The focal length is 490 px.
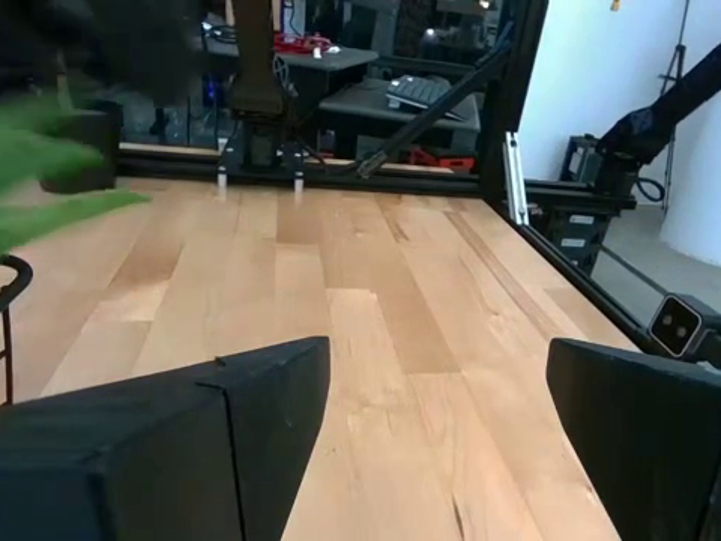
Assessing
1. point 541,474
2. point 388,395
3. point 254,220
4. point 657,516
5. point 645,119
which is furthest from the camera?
point 645,119

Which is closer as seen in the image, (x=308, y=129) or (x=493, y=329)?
(x=493, y=329)

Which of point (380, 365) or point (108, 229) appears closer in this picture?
point (380, 365)

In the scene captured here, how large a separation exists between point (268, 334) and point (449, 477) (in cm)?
20.5

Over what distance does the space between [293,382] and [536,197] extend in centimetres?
99.3

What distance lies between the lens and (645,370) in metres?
0.075

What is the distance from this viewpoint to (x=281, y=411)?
3.11 inches

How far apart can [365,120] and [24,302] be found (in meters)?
1.253

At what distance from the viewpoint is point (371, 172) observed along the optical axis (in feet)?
3.025

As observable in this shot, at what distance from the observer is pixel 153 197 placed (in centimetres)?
73.2

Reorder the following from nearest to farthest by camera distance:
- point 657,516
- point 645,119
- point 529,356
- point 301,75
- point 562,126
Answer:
1. point 657,516
2. point 529,356
3. point 645,119
4. point 301,75
5. point 562,126

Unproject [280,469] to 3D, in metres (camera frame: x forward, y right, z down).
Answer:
(0.079, -0.013, 0.032)

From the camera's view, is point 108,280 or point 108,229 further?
point 108,229

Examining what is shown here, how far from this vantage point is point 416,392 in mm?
380

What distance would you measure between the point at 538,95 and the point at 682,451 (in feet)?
14.069

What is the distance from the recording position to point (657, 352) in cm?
43.6

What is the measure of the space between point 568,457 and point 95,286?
1.454 ft

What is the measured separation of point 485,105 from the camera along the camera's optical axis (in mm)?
880

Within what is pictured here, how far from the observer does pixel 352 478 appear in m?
0.299

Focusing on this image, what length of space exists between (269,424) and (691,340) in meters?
0.447

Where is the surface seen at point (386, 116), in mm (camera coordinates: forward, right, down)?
(1523, 85, -480)

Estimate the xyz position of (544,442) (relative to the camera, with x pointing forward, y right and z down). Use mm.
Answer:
(341, 134, 125)

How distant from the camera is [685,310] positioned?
40.5 cm
